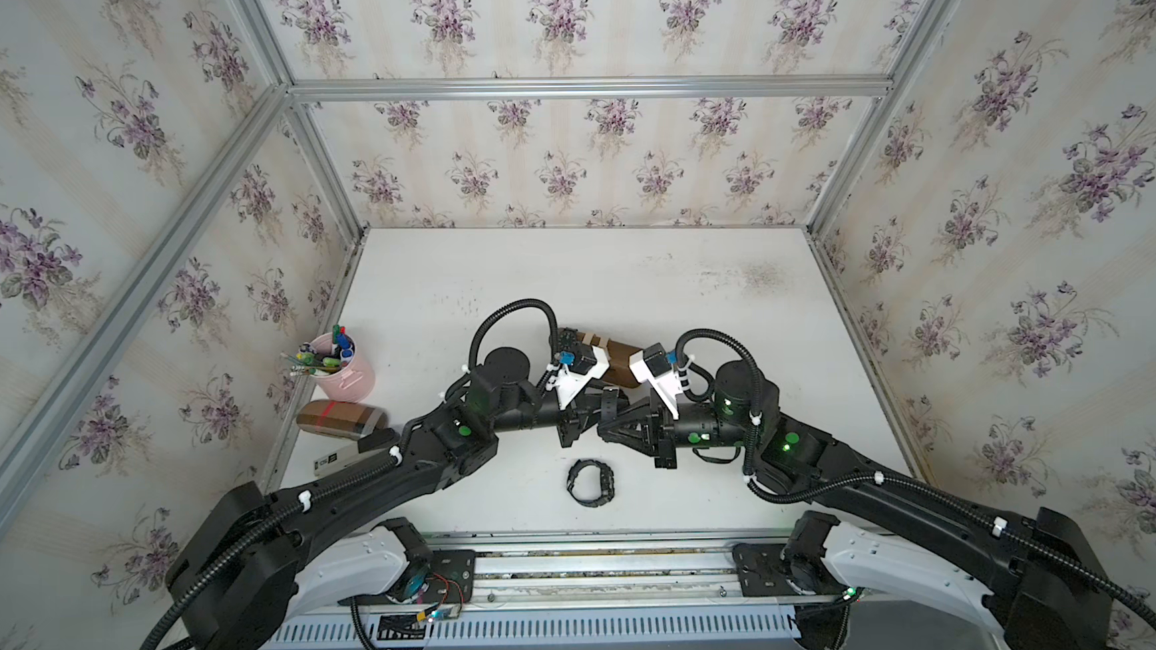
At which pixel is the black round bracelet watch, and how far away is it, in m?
(607, 491), 0.783 m
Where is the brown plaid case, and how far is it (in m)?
(338, 418), 0.866 m
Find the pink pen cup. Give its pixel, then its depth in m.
(333, 359), 0.839 m
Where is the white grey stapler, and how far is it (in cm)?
(330, 453), 84.2 cm
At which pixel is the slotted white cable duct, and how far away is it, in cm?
(281, 626), 44.3 cm
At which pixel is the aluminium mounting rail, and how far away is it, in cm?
(673, 569), 75.4 cm
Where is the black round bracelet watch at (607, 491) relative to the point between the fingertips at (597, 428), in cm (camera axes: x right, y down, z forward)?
2.1, 14.2, 12.6
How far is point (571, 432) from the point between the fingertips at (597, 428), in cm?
4.8
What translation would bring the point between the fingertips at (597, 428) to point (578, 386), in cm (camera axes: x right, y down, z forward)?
-2.7, -6.5, -3.1
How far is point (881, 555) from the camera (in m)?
0.576
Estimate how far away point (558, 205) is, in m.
1.204
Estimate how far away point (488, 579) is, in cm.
75.2
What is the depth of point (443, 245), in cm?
121.5
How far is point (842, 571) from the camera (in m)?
0.610
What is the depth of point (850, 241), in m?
1.167
